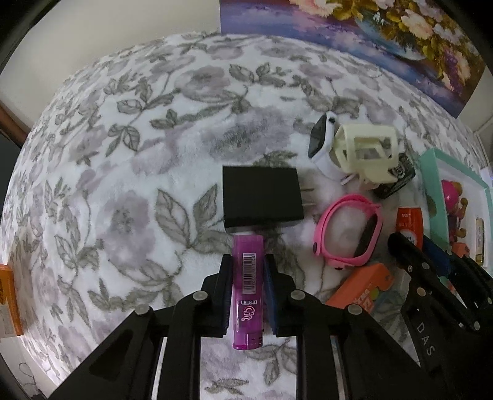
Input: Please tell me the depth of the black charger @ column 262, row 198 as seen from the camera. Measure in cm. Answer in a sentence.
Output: In camera coordinates, the black charger @ column 262, row 198 has a depth of 12 centimetres.
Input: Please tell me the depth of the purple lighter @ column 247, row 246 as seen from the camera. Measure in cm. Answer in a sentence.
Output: In camera coordinates, the purple lighter @ column 247, row 246 has a depth of 12 centimetres.
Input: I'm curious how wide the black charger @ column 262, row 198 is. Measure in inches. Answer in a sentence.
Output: To fit around the black charger @ column 262, row 198, the fingers should spread 2 inches.
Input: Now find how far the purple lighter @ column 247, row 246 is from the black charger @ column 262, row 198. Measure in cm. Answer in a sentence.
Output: The black charger @ column 262, row 198 and the purple lighter @ column 247, row 246 sit about 3 centimetres from each other.
